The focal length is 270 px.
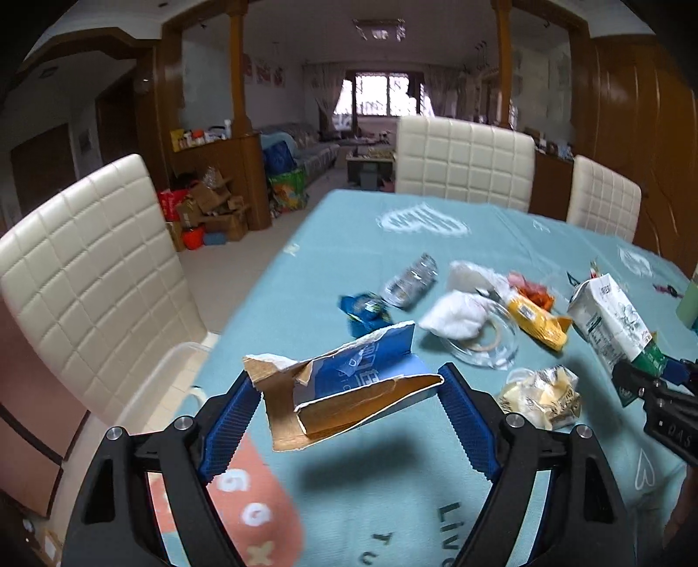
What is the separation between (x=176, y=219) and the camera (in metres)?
1.905

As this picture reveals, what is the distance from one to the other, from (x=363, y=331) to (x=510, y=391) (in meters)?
0.121

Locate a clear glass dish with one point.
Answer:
(484, 344)

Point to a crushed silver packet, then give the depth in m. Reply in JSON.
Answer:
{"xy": [410, 281], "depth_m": 0.274}

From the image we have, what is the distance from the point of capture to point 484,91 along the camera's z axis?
2.927 m

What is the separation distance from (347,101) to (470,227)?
18.877ft

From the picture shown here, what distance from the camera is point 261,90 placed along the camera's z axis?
3.009m

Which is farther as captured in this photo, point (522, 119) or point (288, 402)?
point (522, 119)

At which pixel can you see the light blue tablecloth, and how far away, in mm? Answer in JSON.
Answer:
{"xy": [392, 493], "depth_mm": 135}

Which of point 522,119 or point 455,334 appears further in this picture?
point 522,119

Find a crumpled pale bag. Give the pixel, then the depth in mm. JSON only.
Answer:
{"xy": [541, 397], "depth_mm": 146}

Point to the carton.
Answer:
(606,322)

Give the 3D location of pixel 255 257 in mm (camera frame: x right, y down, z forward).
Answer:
(-688, -287, 1879)

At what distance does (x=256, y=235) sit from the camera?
2.172 metres

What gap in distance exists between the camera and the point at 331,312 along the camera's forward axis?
0.895 ft

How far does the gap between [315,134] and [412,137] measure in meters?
5.150

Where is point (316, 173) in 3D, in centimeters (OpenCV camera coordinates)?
(-45.2, -168.4, 339.6)

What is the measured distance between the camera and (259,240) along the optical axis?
2.108 m

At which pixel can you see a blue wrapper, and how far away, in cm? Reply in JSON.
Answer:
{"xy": [364, 312], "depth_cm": 22.0}

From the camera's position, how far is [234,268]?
69.62 inches

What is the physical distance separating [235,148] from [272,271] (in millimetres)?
2043

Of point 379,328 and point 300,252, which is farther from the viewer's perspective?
point 300,252

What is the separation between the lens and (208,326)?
52.35 inches
